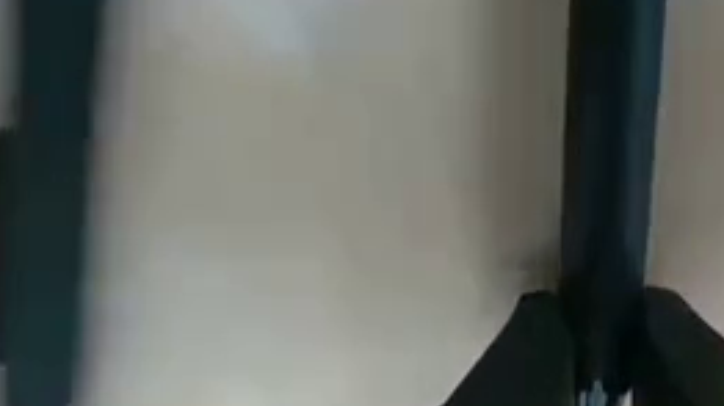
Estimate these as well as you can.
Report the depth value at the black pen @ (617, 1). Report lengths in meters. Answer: 0.092
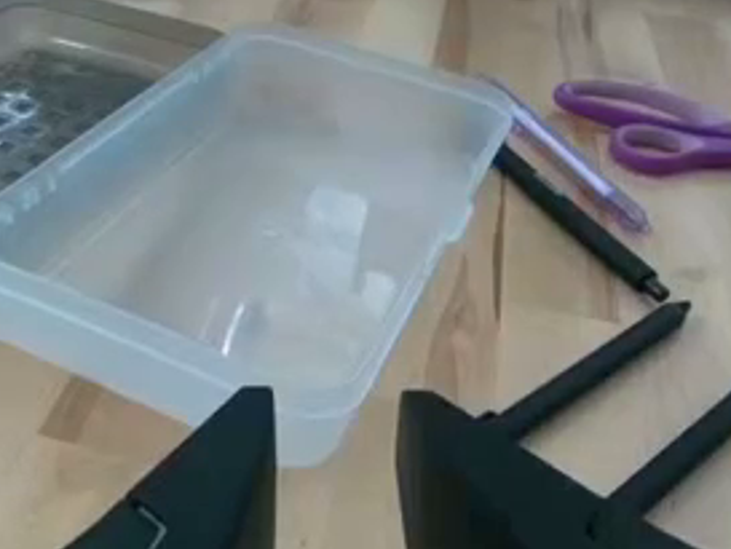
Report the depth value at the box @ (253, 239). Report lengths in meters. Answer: 0.336
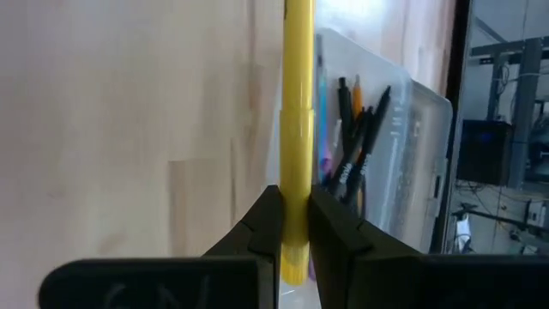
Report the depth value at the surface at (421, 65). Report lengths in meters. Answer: 0.356
